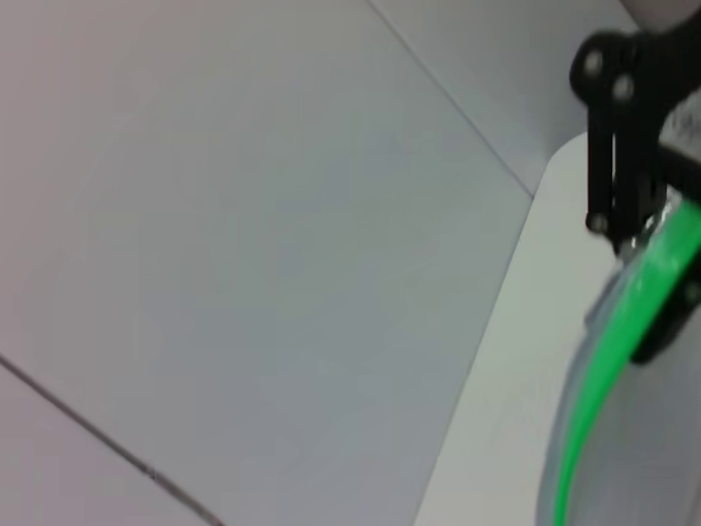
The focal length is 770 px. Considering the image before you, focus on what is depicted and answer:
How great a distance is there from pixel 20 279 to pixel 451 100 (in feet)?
1.239

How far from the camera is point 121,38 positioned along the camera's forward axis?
435 millimetres

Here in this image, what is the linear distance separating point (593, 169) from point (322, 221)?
362 mm

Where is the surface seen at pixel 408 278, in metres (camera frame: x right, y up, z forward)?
(0.041, -0.011, 0.543)

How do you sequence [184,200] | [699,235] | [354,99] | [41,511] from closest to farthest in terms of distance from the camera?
[699,235] < [41,511] < [184,200] < [354,99]

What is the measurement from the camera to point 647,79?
13.5 centimetres

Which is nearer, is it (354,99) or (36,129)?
(36,129)

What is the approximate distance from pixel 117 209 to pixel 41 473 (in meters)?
0.137

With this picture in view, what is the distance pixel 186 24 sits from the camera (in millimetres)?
468

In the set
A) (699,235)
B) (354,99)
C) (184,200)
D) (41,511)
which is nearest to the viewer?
(699,235)

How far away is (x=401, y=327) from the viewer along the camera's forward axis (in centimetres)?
52.5

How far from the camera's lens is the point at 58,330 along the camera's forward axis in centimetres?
37.0

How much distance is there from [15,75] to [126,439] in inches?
7.43

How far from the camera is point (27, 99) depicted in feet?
1.279

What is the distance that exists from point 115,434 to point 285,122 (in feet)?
0.744

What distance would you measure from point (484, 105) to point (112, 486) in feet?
1.431

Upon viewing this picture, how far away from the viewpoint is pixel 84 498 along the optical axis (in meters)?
0.357

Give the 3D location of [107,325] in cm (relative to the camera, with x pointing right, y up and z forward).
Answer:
(-12.2, -3.1, 38.7)

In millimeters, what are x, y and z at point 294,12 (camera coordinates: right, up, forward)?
(-38, 171, 532)

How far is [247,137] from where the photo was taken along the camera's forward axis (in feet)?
1.565

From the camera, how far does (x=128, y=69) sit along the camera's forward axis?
0.433m

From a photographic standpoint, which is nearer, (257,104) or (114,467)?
(114,467)

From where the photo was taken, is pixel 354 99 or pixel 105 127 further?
pixel 354 99
